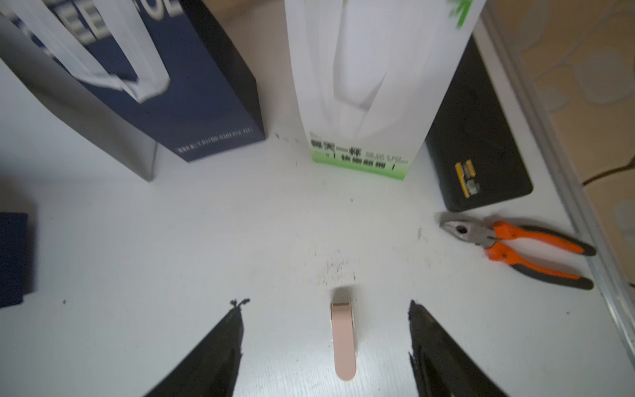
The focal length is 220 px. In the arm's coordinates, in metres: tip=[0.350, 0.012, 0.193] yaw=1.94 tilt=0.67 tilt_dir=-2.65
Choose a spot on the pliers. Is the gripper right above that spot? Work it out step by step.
Pliers: at (468, 230)
Spot straight below the gripper: (338, 269)
Gap right in the picture ≈ 0.150 m
Gap up in the picture ≈ 0.045 m
Picture right, in the arm's axes = (cos(yaw), sin(yaw)) = (cos(1.94), sin(1.94)) = (-0.361, 0.933)
Picture up, in the arm's axes = (-sin(yaw), cos(yaw)) = (-0.933, -0.361)
Move = gap right · picture right + gap up · picture up = 0.150 · (-0.361, 0.933) + 0.045 · (-0.933, -0.361) = (-0.096, 0.124) m
Goal = tip + move = (0.350, 0.012) + (-0.096, 0.124) = (0.254, 0.136) m
Length of the move = √((-0.096)² + 0.124²) = 0.157 m
Lined up (within 0.02 m)? 0.157 ≥ 0.02, so no
